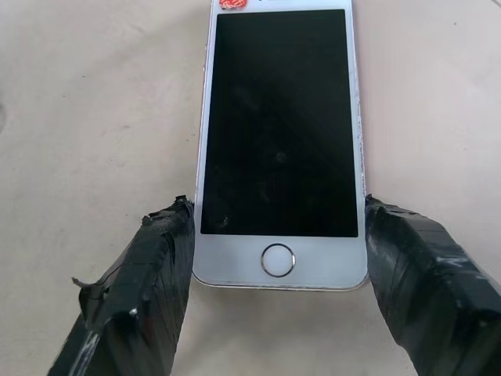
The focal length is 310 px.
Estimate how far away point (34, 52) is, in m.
0.139
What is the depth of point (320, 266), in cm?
9.3
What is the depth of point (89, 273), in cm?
11.2
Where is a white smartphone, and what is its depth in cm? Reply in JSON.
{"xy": [280, 200], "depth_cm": 10.1}
